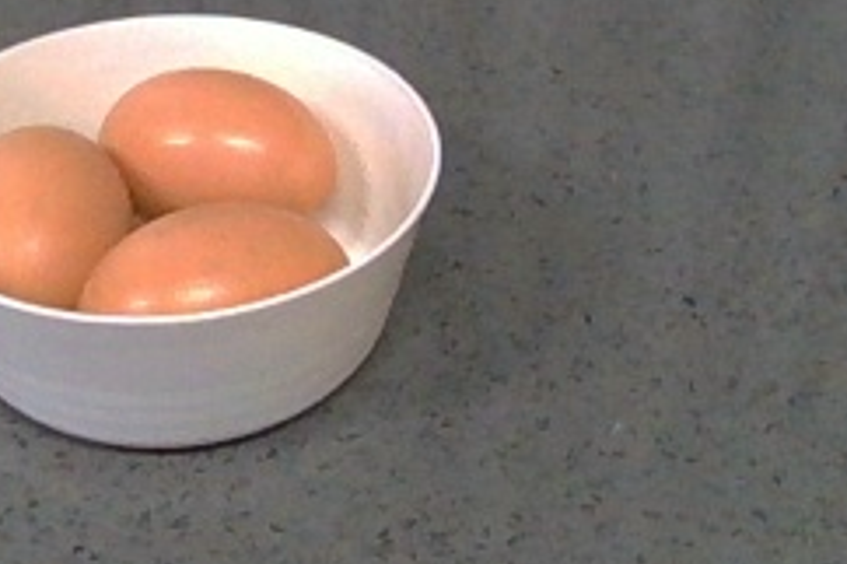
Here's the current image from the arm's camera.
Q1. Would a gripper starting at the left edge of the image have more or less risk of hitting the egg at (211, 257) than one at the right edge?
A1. more

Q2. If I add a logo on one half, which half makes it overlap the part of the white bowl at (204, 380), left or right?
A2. left

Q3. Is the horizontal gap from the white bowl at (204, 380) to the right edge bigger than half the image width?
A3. yes

